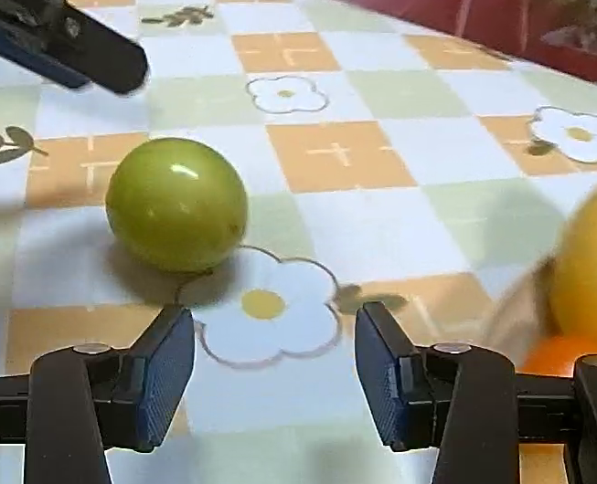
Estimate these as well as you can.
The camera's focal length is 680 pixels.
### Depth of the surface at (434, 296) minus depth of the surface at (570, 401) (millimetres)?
144 mm

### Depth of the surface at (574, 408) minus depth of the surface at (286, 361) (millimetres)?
-120 mm

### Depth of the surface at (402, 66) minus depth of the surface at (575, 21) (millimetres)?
-560 mm

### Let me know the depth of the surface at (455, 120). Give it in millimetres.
333 mm

